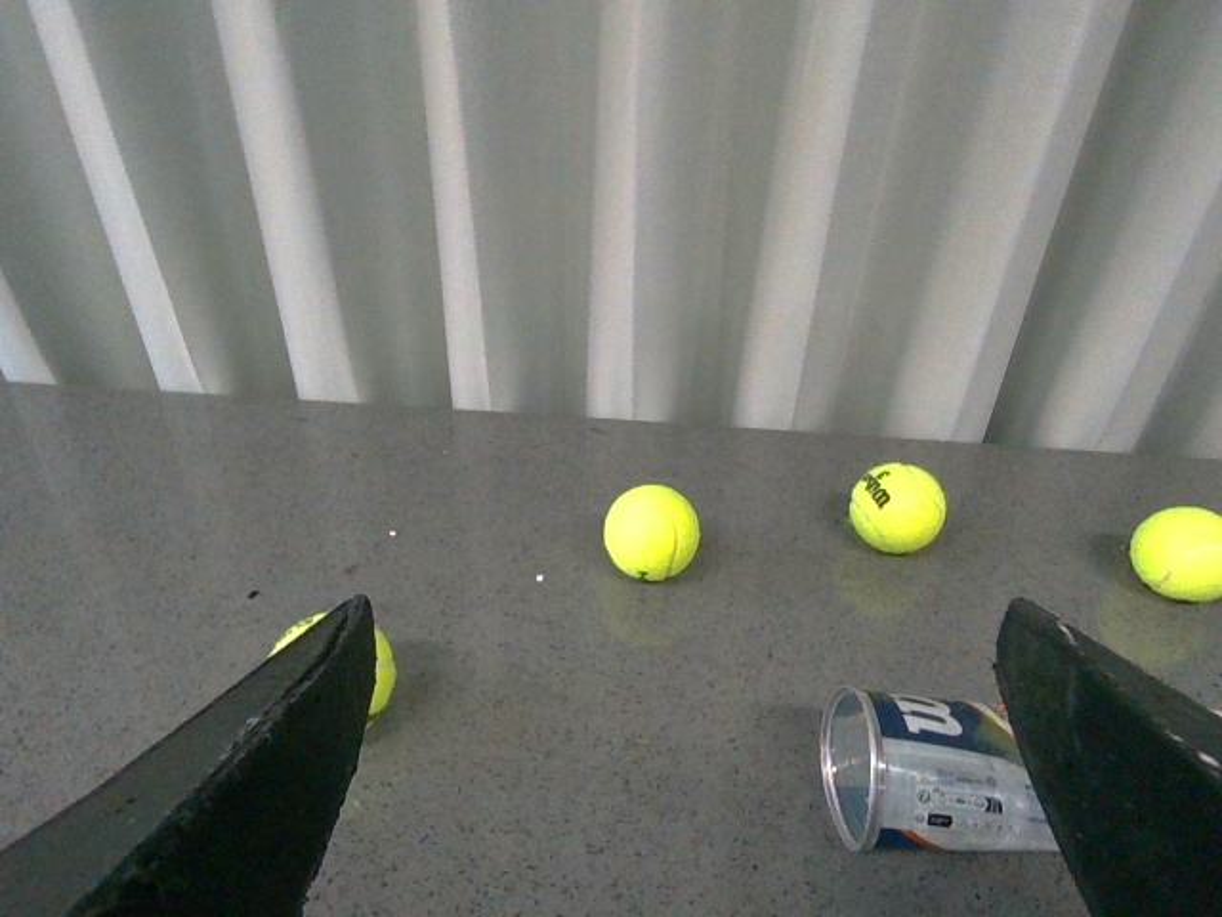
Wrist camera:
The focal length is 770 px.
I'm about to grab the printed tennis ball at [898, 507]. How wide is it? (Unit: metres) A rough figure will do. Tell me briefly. The printed tennis ball at [898, 507]: about 0.07 metres.
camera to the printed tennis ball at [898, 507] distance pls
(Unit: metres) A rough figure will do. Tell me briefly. That's 0.56 metres.
